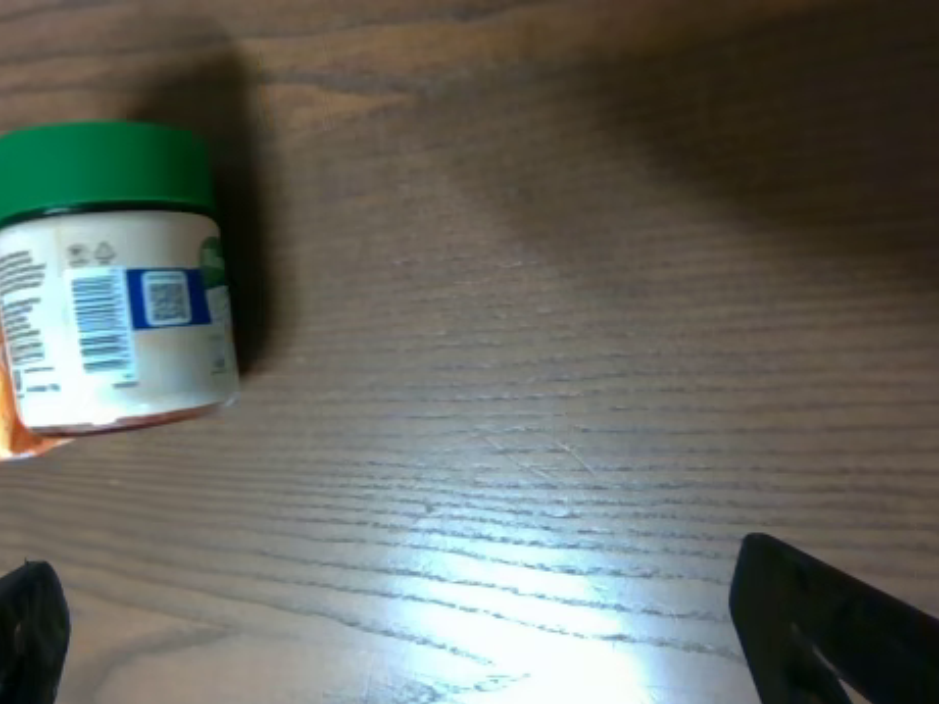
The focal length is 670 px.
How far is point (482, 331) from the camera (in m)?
0.203
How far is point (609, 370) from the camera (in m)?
0.191
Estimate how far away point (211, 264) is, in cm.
20.0
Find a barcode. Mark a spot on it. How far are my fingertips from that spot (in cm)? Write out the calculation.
Where the fingertips would meet: at (380, 607), depth: about 9.5 cm
Barcode: at (99, 298), depth: about 17.7 cm
Ahead = object depth - fingertip depth = 17.7 - 9.5 = 8.2 cm
Right of the fingertips: about -7.6 cm
Down from the fingertips: about -5.2 cm
Distance = sqrt(ahead^2 + right^2 + down^2) = sqrt(8.2^2 + (-7.6)^2 + (-5.2)^2) = 12.3 cm
